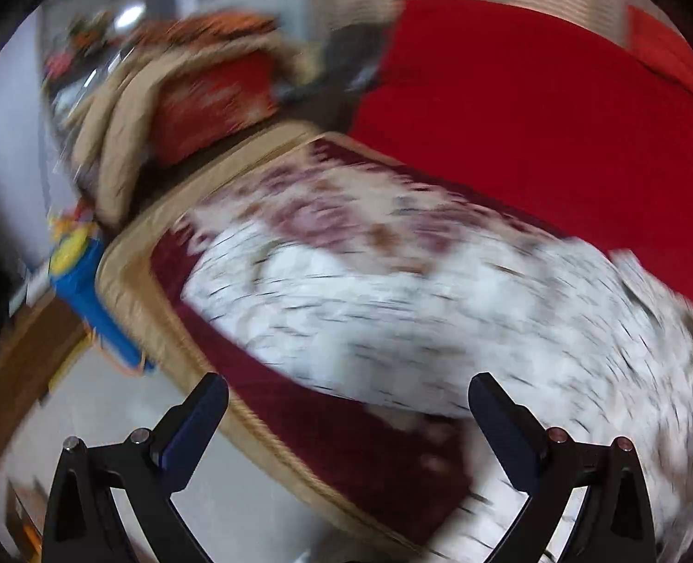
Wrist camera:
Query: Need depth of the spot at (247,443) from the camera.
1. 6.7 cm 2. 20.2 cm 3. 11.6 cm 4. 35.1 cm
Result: 2
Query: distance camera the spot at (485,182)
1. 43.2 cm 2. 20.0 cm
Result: 1
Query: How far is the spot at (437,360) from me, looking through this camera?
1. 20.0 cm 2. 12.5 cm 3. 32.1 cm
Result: 1
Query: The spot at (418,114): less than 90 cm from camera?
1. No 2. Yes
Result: 2
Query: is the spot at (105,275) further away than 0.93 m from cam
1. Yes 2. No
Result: 2
